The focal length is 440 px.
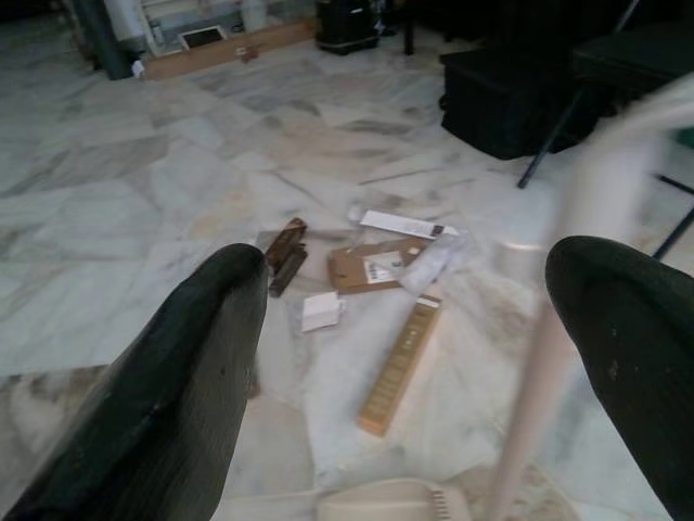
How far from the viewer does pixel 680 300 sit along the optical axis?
6.8cm

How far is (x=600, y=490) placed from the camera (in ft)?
2.255

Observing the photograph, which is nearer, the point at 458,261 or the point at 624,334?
the point at 624,334

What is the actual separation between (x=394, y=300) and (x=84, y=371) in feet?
2.286

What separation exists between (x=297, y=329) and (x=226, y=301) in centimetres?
91.3

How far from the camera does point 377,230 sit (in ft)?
3.836

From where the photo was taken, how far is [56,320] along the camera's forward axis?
3.473 ft

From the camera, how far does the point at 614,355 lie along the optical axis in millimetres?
79

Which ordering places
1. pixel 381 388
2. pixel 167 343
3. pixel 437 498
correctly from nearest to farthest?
1. pixel 167 343
2. pixel 437 498
3. pixel 381 388

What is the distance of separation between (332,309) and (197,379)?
0.922m

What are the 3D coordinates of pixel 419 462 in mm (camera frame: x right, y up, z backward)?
(122, -356, -744)

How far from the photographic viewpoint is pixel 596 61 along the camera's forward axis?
95.6cm

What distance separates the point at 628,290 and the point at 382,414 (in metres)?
0.753

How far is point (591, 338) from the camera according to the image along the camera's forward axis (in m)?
0.086

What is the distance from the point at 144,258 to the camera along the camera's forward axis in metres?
1.193

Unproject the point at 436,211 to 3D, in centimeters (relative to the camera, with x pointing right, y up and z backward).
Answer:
(25.0, 12.2, -122.8)

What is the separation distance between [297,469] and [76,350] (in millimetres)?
598

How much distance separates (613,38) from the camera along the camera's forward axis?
3.292 ft

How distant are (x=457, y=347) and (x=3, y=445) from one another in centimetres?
90.9

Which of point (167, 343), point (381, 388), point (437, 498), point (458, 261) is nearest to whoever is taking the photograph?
point (167, 343)

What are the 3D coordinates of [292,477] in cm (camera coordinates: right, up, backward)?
(-9.4, -38.1, -74.6)

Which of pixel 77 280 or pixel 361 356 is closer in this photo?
pixel 361 356

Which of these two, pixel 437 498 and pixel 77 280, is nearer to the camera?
pixel 437 498
